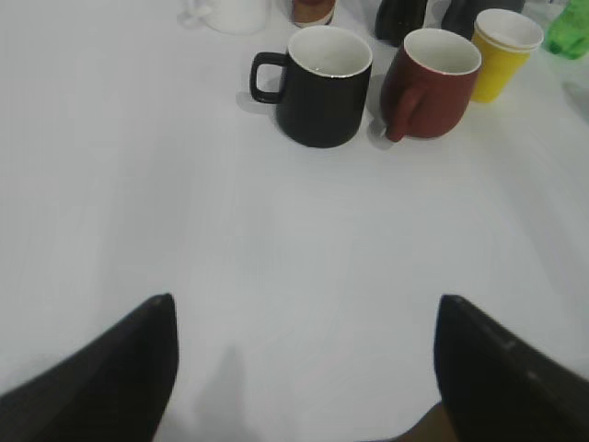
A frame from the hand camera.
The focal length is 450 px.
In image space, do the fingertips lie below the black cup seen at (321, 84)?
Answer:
yes
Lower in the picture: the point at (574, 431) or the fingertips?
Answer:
the point at (574, 431)
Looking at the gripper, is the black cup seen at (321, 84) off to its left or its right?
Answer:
right
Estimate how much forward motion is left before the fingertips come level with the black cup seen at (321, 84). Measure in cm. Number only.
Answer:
30.6
